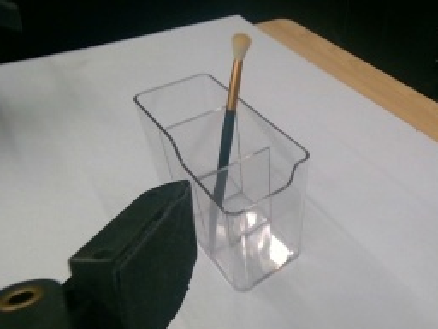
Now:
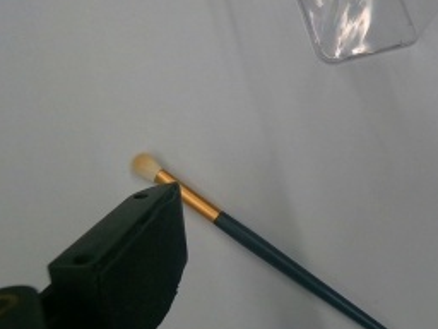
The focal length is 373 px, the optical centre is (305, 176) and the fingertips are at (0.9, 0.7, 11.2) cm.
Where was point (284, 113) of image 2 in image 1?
out of view
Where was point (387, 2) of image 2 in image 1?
[271, 235]
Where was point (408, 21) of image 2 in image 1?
[288, 243]
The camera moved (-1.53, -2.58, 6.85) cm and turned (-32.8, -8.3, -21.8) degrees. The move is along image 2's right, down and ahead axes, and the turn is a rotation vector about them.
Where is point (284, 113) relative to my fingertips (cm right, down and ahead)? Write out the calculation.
In image 1: out of view, so can't triangulate
Depth ≈ 19.3 cm
Right of the camera = (x − centre x) × depth / focal length = (284 − 305) × 19.3 / 373 = -1.1 cm
Down from the camera = (y − centre y) × depth / focal length = (113 − 176) × 19.3 / 373 = -3.3 cm
Offset = (right, down, depth) − fingertips = (-1.1, -3.3, 19.3) − (0.9, 0.7, 11.2) = (-2.0, -4.0, 8.1) cm
Between the fingers? no
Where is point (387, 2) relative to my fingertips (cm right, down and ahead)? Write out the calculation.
In image 1: (271, 235)
Lens distortion: small
Corrected for the turn = (271, 235) rotated by (32.8, 8.3, 21.8) degrees = (347, 9)
Parallax in x = 347 − 387 = -40 px
Pixels from centre = 347 − 305 = 42 px
Depth = (focal length × move right − pixels from centre × move ahead) / parallax = (373 × (-1.53) − 42 × 6.85) / (-40) = (-570.69 − 287.7) / (-40) = -858.39 / (-40) = 21.5 cm
Right of the camera = (x − centre x) × depth / focal length = (387 − 305) × 21.5 / 373 = 4.7 cm
Down from the camera = (y − centre y) × depth / focal length = (2 − 176) × 21.5 / 373 = -10.0 cm
Offset = (right, down, depth) − fingertips = (4.7, -10.0, 21.5) − (0.9, 0.7, 11.2) = (3.8, -10.7, 10.3) cm
Between the fingers? no
